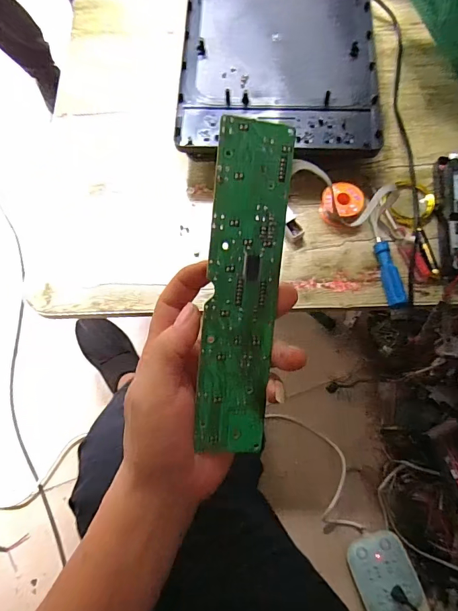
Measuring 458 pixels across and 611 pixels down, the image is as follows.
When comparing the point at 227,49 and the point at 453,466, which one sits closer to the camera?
the point at 227,49

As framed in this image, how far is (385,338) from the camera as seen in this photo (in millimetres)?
880

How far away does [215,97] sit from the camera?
22.58 inches

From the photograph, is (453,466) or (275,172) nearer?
(275,172)

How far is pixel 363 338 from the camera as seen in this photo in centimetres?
94.9

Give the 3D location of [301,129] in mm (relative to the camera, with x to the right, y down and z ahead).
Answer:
(102, -247, 557)

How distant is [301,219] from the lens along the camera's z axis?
1.776ft

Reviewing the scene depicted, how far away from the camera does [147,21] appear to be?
700 mm

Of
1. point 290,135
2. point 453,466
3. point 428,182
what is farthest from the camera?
point 453,466

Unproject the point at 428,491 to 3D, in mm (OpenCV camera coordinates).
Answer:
(414, 386, 820)

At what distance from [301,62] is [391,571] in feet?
3.084

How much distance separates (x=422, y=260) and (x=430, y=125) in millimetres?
250

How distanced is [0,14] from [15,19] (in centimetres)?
3.7

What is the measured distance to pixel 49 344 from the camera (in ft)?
3.419

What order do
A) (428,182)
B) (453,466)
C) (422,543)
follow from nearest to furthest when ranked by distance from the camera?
(428,182)
(453,466)
(422,543)

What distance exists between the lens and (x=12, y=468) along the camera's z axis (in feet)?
3.006

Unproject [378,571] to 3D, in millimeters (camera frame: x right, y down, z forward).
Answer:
(300, 535, 795)

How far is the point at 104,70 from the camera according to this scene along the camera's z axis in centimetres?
72.0

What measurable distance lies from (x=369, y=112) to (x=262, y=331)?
0.449 metres

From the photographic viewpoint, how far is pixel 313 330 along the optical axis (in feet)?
3.241

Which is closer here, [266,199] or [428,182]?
[266,199]

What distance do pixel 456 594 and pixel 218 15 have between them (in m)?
1.140

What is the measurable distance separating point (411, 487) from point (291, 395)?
1.056ft
